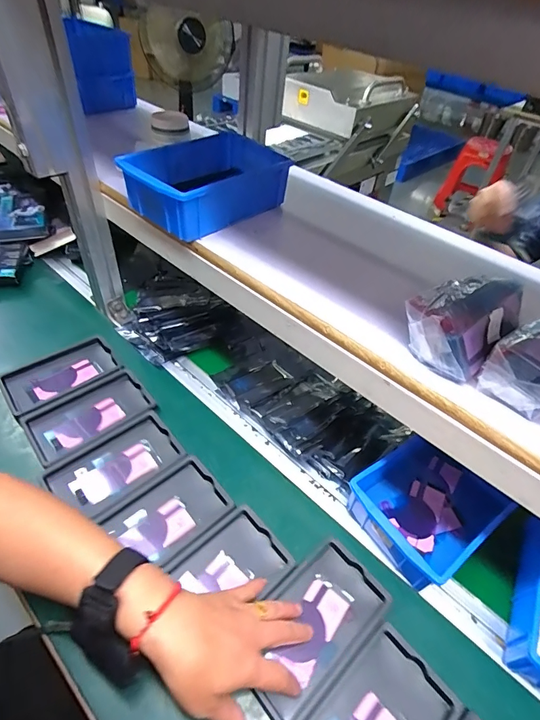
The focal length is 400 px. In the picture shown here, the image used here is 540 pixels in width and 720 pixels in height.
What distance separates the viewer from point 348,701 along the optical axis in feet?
1.222

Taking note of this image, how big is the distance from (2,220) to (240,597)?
0.848 metres

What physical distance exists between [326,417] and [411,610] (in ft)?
0.795

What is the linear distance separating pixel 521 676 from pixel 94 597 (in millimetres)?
418

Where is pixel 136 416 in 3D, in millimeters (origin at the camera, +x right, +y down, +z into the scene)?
(-186, 78, 552)

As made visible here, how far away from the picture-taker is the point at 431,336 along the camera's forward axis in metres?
0.338

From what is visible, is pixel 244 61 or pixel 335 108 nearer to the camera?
pixel 244 61

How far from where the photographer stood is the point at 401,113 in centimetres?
155.1

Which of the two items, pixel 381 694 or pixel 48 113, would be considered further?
pixel 48 113

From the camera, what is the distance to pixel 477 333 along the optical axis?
340 mm

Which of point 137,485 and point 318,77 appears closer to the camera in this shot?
point 137,485

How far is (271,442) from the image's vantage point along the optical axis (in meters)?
0.561

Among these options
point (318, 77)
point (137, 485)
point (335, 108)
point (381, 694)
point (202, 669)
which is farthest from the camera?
point (318, 77)

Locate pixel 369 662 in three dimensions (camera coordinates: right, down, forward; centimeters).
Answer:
(9.9, 29.8, 39.0)

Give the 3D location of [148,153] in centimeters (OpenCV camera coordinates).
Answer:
(-15.8, -26.7, 51.4)

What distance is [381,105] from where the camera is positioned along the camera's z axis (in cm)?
150.3

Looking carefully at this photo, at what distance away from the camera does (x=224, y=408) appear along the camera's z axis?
60.1cm

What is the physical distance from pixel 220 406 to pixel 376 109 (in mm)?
1437

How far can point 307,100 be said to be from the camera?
1404 millimetres

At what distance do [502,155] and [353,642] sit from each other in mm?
2786

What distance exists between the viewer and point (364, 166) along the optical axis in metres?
1.546

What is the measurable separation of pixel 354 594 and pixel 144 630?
9.02 inches

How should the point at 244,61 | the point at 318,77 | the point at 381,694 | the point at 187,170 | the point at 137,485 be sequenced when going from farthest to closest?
the point at 318,77 → the point at 244,61 → the point at 187,170 → the point at 137,485 → the point at 381,694
